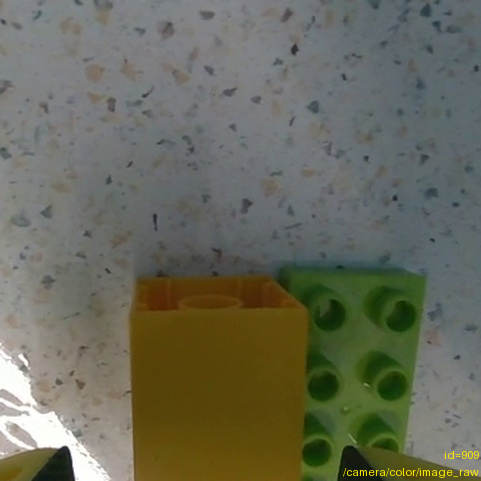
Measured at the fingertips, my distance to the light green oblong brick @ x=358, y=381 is 4.5 centimeters.
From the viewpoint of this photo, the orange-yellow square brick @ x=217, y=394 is 9.3 centimeters away.
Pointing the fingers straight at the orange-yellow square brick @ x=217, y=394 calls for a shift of 0.2 centimeters right and 1.2 centimeters up.
